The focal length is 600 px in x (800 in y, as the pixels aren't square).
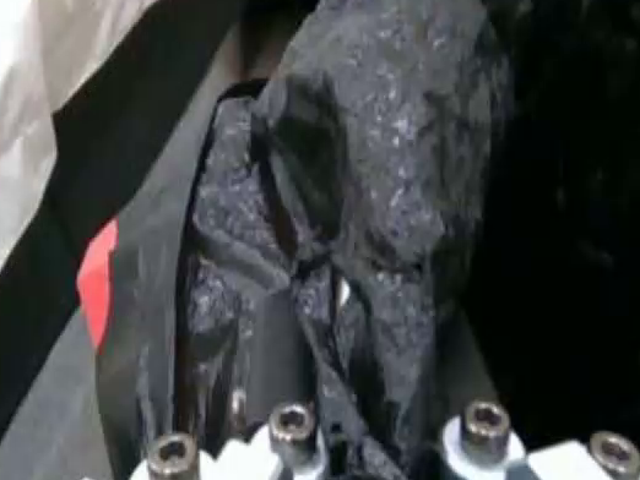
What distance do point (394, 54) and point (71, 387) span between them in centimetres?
38.9

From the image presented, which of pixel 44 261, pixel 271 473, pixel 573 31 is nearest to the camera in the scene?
pixel 271 473

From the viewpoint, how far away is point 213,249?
0.126 m

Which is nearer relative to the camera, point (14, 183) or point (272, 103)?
point (272, 103)

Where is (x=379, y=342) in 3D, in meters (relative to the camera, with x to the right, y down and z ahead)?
(0.010, 0.013, 0.100)

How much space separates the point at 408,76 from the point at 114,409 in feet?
0.272

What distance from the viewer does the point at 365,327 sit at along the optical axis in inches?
4.03

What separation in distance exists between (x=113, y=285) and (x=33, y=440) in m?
0.318

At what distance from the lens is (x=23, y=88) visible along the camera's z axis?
34.3 centimetres

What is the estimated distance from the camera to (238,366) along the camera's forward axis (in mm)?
117

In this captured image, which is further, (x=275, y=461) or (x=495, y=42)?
(x=495, y=42)

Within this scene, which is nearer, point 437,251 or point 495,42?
point 437,251

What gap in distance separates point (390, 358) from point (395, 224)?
0.017m

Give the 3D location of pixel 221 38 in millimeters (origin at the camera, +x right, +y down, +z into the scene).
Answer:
(-133, -201, 805)

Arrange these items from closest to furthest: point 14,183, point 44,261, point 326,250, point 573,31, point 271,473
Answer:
point 271,473
point 326,250
point 573,31
point 14,183
point 44,261

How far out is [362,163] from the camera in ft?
0.356

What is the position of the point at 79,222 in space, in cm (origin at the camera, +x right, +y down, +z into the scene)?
(-20.1, -1.1, 48.8)

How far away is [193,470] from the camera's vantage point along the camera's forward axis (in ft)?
0.293

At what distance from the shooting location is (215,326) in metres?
0.121

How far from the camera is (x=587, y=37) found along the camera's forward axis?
174mm

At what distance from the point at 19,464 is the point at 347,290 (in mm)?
368

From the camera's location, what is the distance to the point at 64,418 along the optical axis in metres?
0.417

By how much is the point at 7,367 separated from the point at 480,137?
0.378 metres
